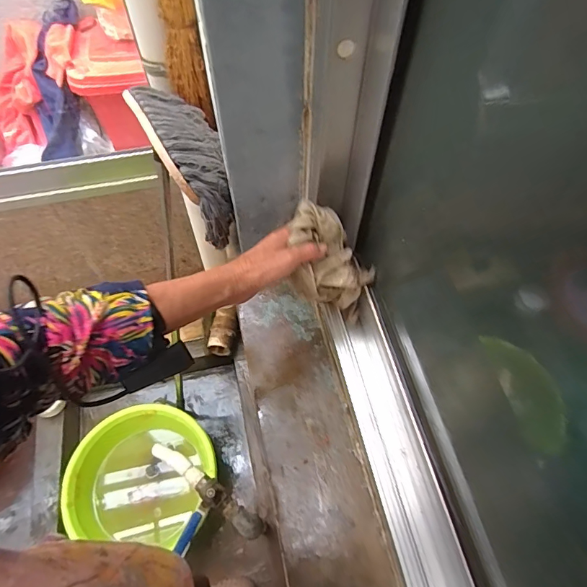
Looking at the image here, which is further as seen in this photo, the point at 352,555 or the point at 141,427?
the point at 141,427

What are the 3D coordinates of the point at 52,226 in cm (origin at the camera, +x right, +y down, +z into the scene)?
(-60.2, -16.8, 107.1)

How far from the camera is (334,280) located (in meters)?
0.505

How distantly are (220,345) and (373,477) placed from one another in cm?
88.7

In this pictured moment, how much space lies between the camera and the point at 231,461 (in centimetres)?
133.6

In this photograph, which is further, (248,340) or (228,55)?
(248,340)

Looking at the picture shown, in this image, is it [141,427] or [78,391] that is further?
[141,427]

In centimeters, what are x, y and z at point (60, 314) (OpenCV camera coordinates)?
(-19.2, 1.7, 35.3)

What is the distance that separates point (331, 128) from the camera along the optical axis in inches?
18.74

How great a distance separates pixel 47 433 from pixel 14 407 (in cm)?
121.5

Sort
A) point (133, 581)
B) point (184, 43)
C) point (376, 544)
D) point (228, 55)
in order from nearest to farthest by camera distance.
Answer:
point (133, 581) → point (228, 55) → point (376, 544) → point (184, 43)

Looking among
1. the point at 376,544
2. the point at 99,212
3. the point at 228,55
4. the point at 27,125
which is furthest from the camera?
the point at 27,125

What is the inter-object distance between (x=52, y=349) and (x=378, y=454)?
1.212ft

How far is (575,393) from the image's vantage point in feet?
5.079

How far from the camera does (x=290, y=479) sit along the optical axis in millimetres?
531

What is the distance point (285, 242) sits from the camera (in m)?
0.477

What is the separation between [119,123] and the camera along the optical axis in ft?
4.899

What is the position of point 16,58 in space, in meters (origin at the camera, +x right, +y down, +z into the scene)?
(-1.003, -0.854, 1.558)

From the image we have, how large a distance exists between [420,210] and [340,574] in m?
0.426

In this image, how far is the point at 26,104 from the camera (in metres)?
1.479

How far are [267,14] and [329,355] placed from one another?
406 mm

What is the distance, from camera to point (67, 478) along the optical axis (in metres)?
1.192

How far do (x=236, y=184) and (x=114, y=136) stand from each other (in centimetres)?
120.6
